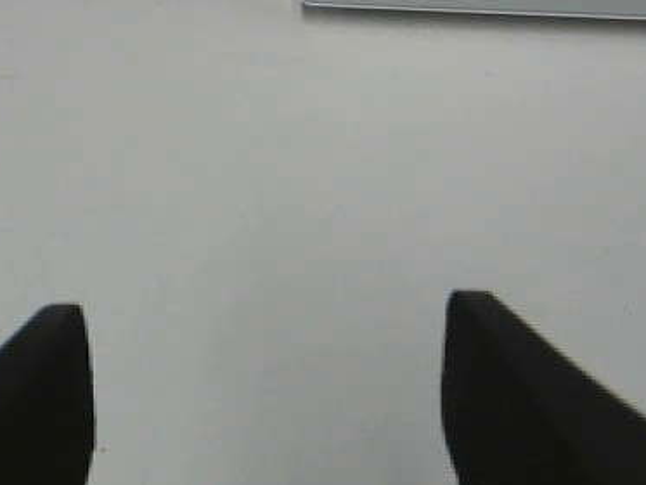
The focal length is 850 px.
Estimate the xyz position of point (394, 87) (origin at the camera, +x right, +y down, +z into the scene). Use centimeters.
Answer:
(4.2, -9.2, 50.3)

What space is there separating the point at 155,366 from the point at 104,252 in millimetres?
68

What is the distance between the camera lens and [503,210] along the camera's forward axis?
0.455m

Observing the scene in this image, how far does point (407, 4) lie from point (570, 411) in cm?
46.5

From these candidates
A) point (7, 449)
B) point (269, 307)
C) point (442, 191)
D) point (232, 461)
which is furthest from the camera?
point (442, 191)

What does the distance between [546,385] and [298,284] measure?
0.326 m

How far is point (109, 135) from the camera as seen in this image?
46.5cm

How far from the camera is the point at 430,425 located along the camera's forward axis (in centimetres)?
38.4

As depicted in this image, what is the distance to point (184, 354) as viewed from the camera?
1.289 feet

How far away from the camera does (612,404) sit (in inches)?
3.67

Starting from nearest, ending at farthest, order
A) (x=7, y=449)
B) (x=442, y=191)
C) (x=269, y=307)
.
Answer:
(x=7, y=449), (x=269, y=307), (x=442, y=191)

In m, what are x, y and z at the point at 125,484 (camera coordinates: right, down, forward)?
(-0.081, 0.098, 0.358)

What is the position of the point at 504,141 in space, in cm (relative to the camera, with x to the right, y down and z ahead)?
(10.2, -5.7, 48.3)

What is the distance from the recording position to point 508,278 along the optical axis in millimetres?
431

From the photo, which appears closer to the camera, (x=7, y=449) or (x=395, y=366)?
(x=7, y=449)

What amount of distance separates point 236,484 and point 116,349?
82mm

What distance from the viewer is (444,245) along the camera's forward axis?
440 mm

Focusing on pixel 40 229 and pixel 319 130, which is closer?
pixel 40 229

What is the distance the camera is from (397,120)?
1.598ft

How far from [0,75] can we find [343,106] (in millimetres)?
202

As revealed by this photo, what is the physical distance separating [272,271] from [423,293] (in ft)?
0.242

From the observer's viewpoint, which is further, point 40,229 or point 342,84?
point 342,84

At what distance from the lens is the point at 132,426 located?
14.64 inches
